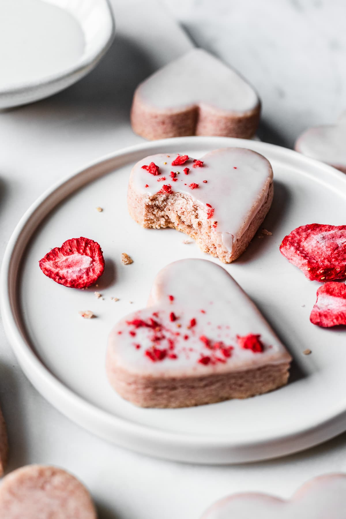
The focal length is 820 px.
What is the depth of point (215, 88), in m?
0.40
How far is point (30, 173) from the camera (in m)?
0.37
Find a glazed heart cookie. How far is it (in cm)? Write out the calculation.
Location: (195, 342)
Edges: (108, 350), (276, 336)
Size in pixels = sqrt((276 - 108)**2 + (350 - 336)**2) = 169 px
Actual size ~ 5.7 cm
Distance from the camera = focal length * actual size / size in pixels = 820 * 5.7 / 169 = 27.7 cm
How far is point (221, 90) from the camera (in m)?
0.40
